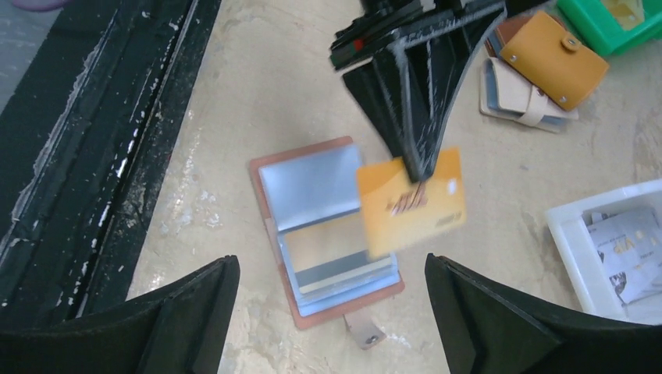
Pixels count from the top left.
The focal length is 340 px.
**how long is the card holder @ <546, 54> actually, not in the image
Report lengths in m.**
0.105 m.

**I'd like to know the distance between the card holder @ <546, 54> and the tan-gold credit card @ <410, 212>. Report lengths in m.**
0.300 m.

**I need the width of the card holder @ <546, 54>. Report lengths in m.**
0.068 m.

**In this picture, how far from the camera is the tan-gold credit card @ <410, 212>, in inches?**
8.3 in.

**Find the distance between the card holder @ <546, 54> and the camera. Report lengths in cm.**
37.4 cm.

